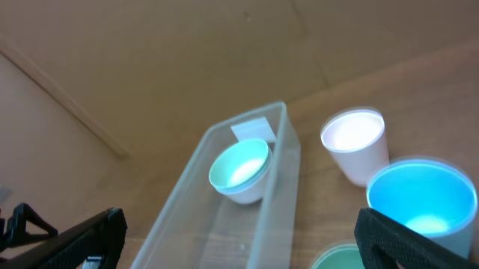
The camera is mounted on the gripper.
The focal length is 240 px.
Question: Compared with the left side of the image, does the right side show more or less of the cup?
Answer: more

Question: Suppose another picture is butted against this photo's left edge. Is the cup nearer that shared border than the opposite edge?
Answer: no

